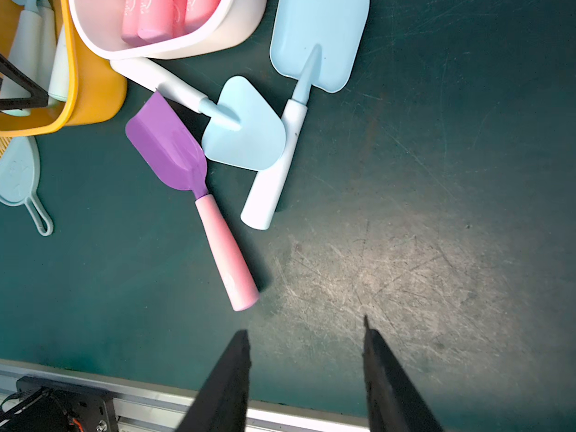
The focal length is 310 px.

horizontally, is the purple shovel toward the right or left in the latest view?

Left.

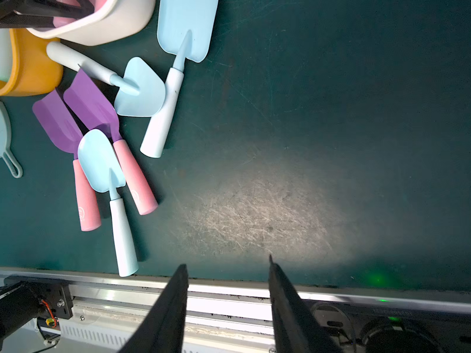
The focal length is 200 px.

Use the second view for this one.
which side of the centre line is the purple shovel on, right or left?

Left.

